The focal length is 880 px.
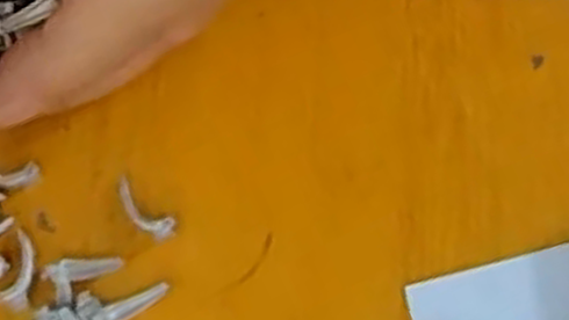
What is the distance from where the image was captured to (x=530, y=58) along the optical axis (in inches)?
9.51

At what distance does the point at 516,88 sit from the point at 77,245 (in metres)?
0.127

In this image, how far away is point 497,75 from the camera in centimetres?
24.3

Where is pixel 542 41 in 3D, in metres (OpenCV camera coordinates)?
(0.073, -0.033, 0.241)

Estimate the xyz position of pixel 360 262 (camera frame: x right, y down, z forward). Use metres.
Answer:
(0.021, 0.027, 0.239)

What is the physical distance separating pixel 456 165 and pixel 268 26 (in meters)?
0.066

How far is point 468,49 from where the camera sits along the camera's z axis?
9.61 inches

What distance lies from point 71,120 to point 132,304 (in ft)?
0.179

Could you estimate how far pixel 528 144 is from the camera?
238mm

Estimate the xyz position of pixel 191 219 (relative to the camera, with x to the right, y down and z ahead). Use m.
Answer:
(-0.025, 0.016, 0.246)

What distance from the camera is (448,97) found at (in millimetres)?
243

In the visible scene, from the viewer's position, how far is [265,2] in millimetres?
253

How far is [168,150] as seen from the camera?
9.87 inches

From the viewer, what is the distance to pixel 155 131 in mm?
252

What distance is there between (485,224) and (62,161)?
0.383 feet

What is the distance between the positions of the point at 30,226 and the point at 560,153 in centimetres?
14.5

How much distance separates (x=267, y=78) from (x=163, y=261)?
57 millimetres

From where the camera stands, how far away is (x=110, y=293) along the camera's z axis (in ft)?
0.794
